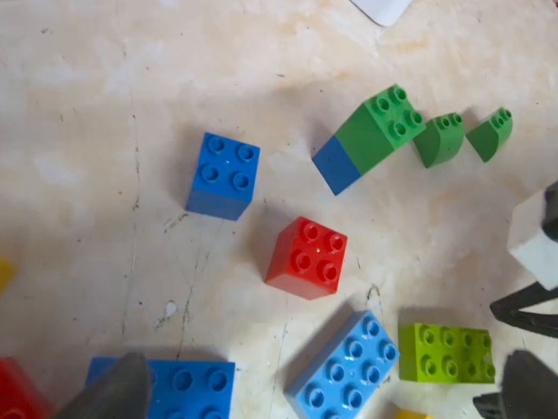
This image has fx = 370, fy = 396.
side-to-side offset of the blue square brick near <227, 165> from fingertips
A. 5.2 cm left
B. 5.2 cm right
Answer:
A
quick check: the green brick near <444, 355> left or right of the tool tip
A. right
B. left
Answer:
A
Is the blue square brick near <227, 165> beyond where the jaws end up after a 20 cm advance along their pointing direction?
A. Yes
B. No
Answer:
B
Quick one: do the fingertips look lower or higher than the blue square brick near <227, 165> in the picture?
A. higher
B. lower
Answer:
B
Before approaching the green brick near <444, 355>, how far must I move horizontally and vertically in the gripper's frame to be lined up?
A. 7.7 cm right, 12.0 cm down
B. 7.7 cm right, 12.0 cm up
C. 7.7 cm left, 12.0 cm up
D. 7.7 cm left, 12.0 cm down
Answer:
A
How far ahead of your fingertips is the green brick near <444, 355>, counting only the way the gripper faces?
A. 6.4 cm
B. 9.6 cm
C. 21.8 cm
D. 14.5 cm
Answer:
B
